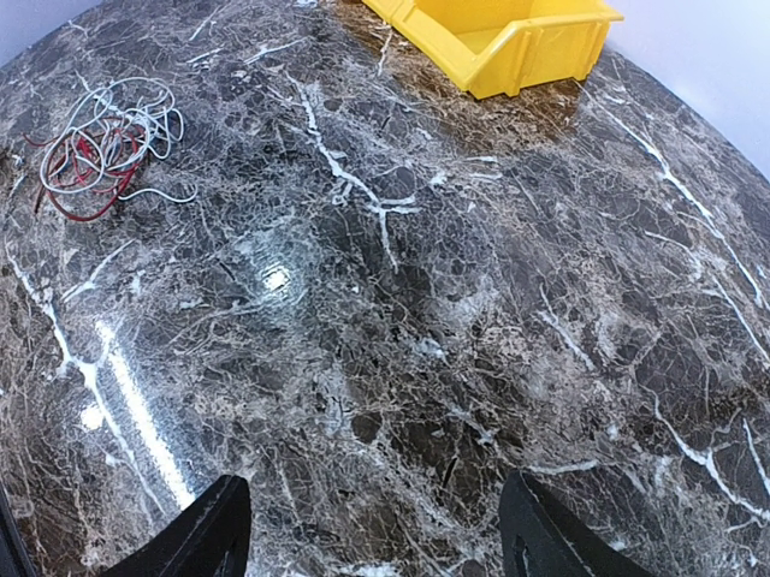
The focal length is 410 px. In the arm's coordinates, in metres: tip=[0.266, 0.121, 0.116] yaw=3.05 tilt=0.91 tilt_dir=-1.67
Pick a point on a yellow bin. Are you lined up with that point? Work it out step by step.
Yellow bin: at (496, 47)
Where the gripper would land if it went straight down: (374, 489)
Error right in the picture: about 0.089 m
Error up in the picture: about 0.275 m
Picture right, in the arm's axes = (cos(yaw), sin(yaw)) = (cos(3.05), sin(3.05)) = (-0.996, 0.091)
Picture up, in the arm's axes = (-sin(yaw), cos(yaw)) = (-0.091, -0.996)
Move = error right * picture right + error up * picture up = 0.089 * (-0.996, 0.091) + 0.275 * (-0.091, -0.996) = (-0.114, -0.266) m
Goal = tip + move = (0.266, 0.121) + (-0.114, -0.266) = (0.152, -0.145) m
Length of the move = sqrt((-0.114)^2 + (-0.266)^2) = 0.289 m
Lined up (within 0.02 m)? 0.289 >= 0.02, so no
